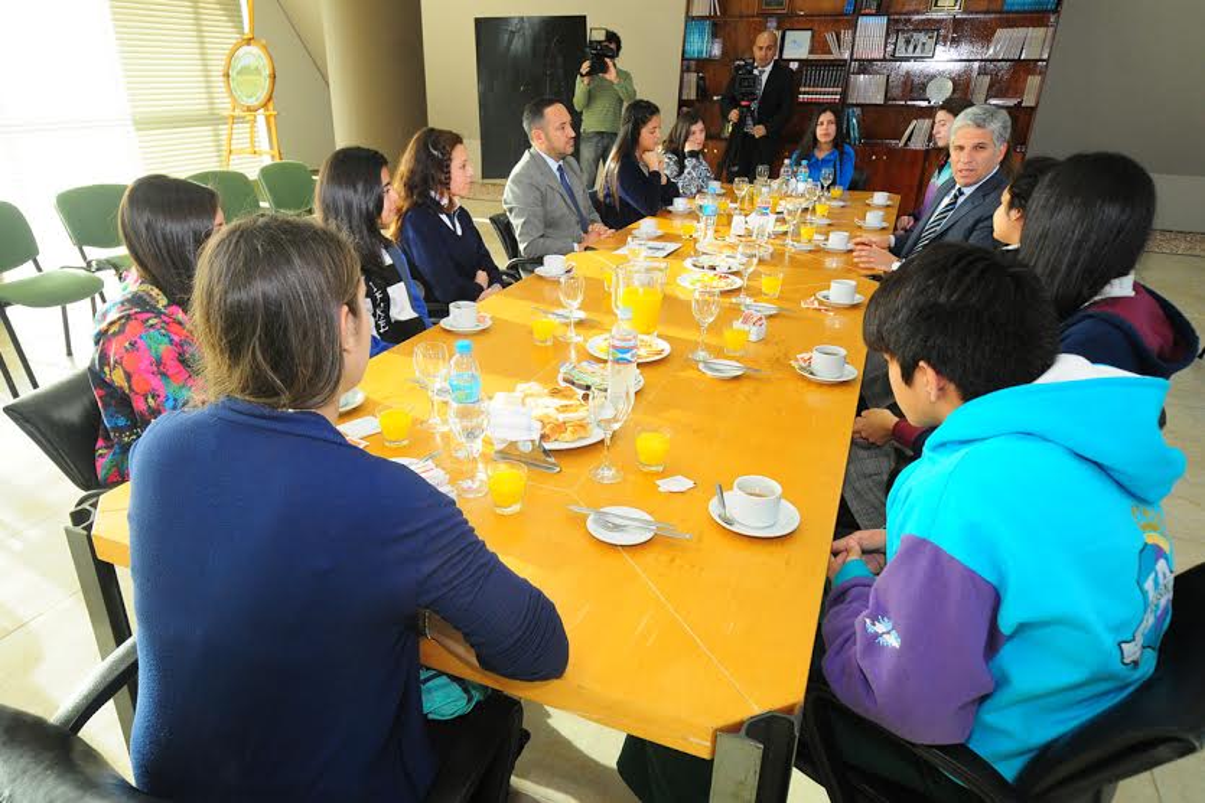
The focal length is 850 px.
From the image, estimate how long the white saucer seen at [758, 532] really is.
0.14 m
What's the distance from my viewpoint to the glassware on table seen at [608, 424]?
1.41 m
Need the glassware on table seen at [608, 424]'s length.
0.15 m
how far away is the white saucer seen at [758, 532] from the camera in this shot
1.25 m
